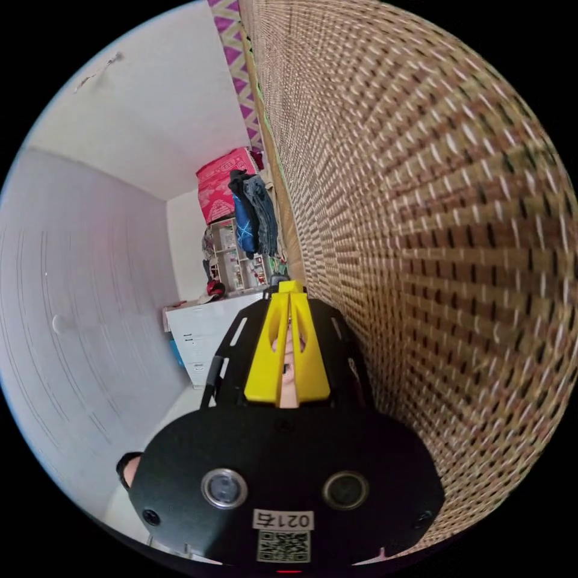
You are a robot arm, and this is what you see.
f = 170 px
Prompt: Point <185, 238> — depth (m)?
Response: Approximately 2.756 metres.

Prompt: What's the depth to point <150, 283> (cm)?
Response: Approximately 227.0 centimetres.

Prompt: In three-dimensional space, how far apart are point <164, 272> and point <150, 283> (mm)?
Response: Approximately 409 millimetres.

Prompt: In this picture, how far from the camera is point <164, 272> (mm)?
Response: Approximately 2608 millimetres.

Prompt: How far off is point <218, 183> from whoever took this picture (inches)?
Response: Approximately 80.2 inches.

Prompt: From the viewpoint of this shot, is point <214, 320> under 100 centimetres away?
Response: No.

